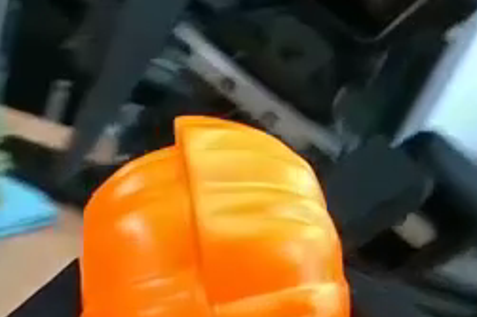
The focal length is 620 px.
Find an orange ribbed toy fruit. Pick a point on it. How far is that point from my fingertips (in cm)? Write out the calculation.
Where the fingertips would meet: pixel (207, 286), depth ≈ 11.0 cm
Orange ribbed toy fruit: pixel (213, 283), depth ≈ 7.6 cm
Ahead = object depth − fingertip depth = 7.6 − 11.0 = -3.4 cm
Right of the fingertips ≈ -0.2 cm
Down from the fingertips ≈ -0.6 cm
Distance = √(ahead² + right² + down²) = √((-3.4)² + (-0.2)² + (-0.6)²) = 3.5 cm
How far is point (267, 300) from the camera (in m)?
0.08
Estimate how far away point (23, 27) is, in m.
0.83
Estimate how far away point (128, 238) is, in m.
0.08
